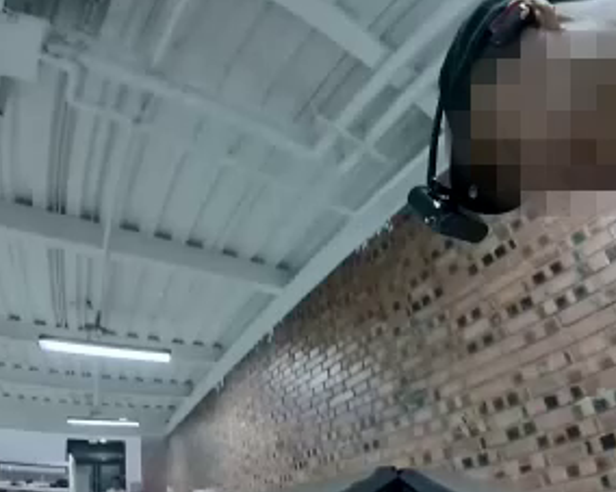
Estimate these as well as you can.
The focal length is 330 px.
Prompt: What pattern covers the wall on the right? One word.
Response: Brick

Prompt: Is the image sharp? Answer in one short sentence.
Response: No, the image is rather soft and grainy.

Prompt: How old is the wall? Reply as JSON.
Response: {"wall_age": null, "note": "can't tell from the photo"}

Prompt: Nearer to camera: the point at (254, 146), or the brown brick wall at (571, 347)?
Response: brown brick wall at (571, 347)

